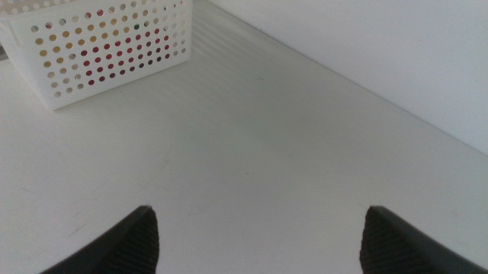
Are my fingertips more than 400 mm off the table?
No
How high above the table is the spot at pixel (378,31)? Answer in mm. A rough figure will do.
85 mm
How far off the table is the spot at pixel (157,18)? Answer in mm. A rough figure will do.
94 mm
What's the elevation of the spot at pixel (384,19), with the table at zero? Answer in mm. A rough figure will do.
105 mm
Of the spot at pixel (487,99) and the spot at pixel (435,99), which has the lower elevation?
The spot at pixel (435,99)
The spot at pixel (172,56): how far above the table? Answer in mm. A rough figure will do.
21 mm
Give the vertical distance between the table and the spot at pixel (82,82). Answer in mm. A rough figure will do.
36 mm
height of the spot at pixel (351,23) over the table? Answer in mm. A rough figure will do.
79 mm
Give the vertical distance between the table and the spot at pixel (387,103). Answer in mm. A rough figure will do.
0 mm
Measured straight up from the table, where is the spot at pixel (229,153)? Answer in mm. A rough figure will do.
0 mm
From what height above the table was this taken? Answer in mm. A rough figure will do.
334 mm
